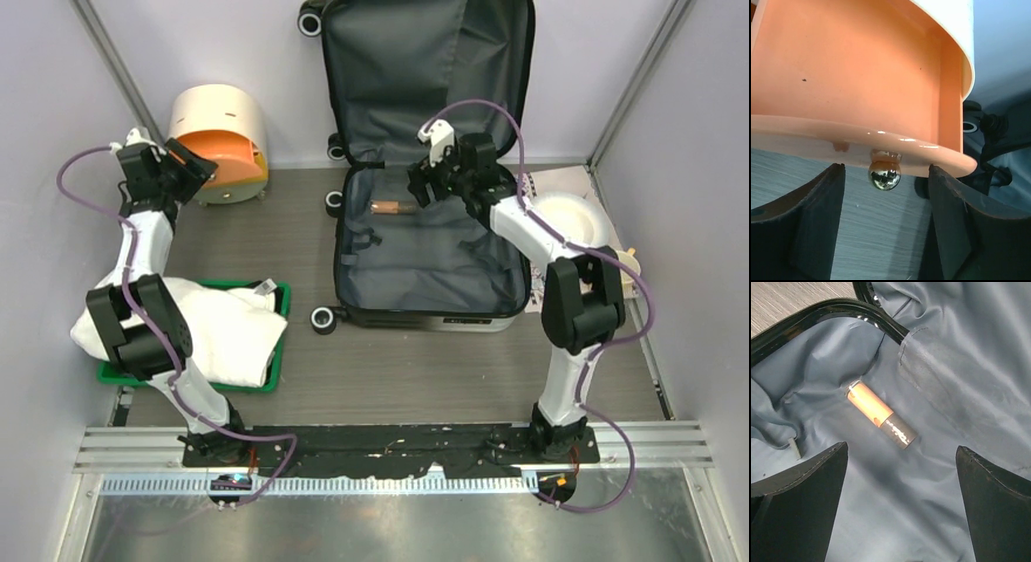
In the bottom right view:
The straight-line distance between the small tan-and-dark tube @ 881,415 and the surface at 1011,382 is 16.6 centimeters.
The straight-line distance between the surface at 1025,452 and the surface at 874,293 is 25.2 centimeters.
The straight-line distance between the surface at 982,552 and the surface at 751,414 is 27.8 centimeters.
The straight-line distance between the surface at 881,465 and the surface at 832,315 is 19.3 centimeters.
The range from the camera to the surface at 982,552 is 9.8 centimeters.
The front-to-back separation from the surface at 1011,382 back to the small tan-and-dark tube @ 881,415 is 6.7 centimeters.
The photo places the surface at 1025,452 at a depth of 22.7 centimeters.
In this image, the depth of the surface at 751,414 is roughly 27.5 centimeters.
